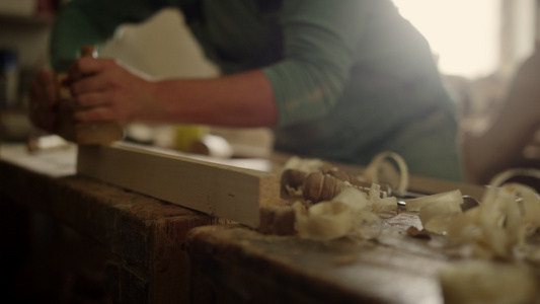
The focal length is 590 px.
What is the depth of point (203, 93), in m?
0.963
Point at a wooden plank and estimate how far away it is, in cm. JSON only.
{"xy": [182, 181], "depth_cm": 78.8}
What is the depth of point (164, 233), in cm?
71.2
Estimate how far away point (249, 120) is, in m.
0.994
